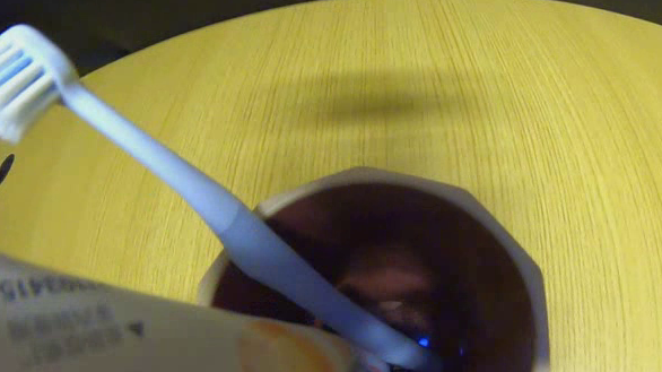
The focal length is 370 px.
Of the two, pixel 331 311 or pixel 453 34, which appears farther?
pixel 453 34

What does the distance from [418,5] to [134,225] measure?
300 millimetres

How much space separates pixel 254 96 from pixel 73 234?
0.185 metres

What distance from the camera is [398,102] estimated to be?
0.224 metres

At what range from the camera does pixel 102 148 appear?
27.7cm

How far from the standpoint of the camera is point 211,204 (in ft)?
0.294

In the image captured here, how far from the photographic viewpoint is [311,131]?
225 millimetres

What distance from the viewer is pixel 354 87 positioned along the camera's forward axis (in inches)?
9.37

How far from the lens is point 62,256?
22.9 cm

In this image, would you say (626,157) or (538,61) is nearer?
(626,157)

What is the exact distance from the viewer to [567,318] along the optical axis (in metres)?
0.136

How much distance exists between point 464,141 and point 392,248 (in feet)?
0.373

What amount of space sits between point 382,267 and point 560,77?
0.210 m

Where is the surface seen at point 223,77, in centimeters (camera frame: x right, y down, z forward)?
(-8.8, -10.4, 27.7)

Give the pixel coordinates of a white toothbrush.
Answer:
[120, 138]

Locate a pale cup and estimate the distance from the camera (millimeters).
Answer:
(538, 347), 57 millimeters

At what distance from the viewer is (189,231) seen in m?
0.209

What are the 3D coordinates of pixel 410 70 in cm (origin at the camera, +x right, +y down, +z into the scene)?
(5.2, -9.3, 23.7)

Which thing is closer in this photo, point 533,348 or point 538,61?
point 533,348
